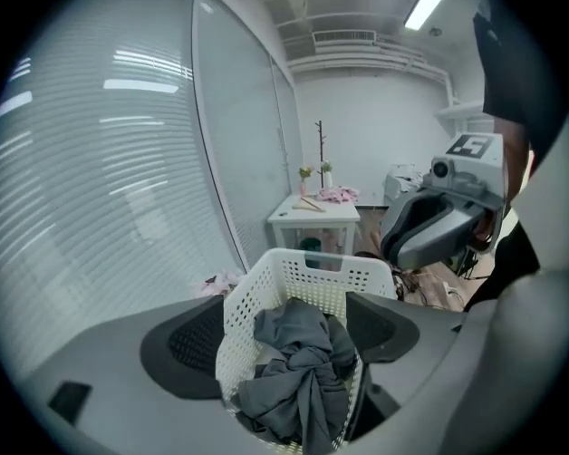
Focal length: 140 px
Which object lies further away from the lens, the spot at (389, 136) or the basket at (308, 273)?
spot at (389, 136)
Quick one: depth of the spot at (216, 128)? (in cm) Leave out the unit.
49.6
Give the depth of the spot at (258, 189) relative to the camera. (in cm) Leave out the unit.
87.8
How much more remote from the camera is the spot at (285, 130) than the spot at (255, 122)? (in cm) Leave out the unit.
58.0
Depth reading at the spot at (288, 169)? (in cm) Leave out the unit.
148.0
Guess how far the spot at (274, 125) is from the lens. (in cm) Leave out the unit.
108.5
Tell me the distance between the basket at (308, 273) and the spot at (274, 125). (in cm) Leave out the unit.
130.9
